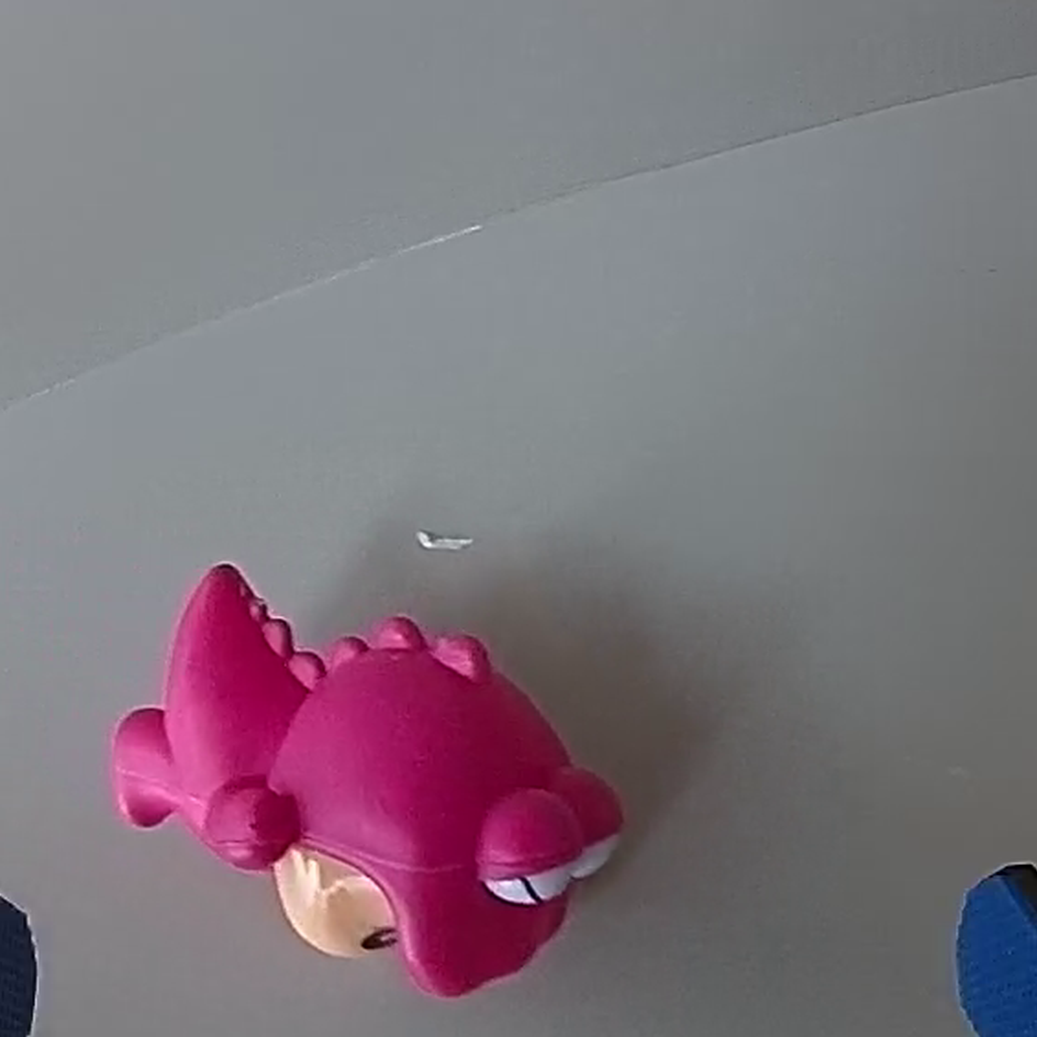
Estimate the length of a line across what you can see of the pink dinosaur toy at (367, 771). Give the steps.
Physical span: about 3.8 cm
Endpoints: (285, 901), (456, 634)
Span in the image = sqrt((456 - 285)^2 + (901 - 634)^2) = 317 px
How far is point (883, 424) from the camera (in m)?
0.184
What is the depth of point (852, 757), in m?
0.154
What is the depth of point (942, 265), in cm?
20.2
